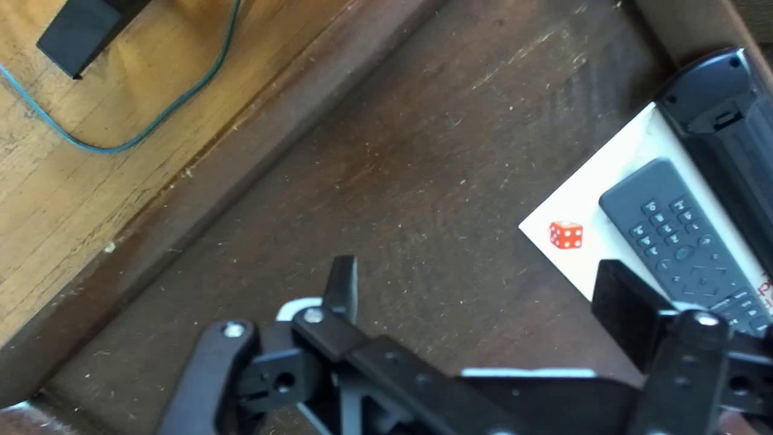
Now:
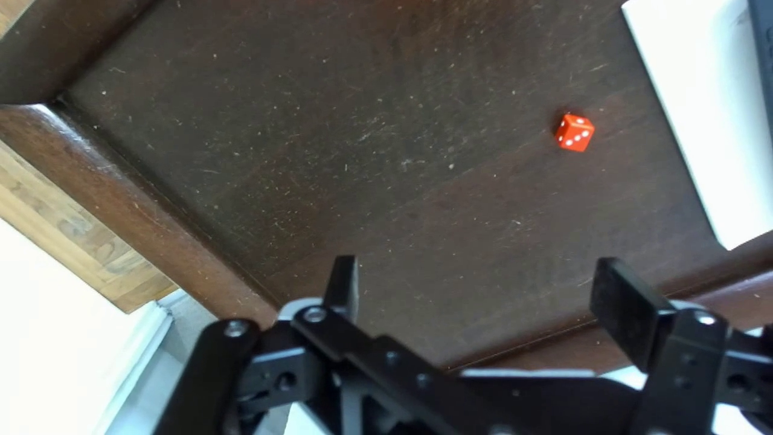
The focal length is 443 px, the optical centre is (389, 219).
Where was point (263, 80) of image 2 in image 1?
hidden
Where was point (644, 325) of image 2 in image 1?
on the gripper
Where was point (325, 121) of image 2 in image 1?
hidden
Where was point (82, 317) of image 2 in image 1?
out of view
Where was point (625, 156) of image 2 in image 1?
[569, 333]
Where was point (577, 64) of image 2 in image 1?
[505, 272]
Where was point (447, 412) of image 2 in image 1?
on the gripper
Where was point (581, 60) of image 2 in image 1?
[508, 268]
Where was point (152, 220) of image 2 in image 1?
out of view
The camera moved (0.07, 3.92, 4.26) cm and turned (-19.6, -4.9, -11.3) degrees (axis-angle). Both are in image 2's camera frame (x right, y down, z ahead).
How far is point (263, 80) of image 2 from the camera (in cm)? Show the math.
Same point in image 1: hidden, so can't triangulate
Depth: about 27.1 cm
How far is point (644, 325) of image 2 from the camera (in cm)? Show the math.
Same point in image 1: it moves with the camera, so can't triangulate
Depth: about 12.8 cm
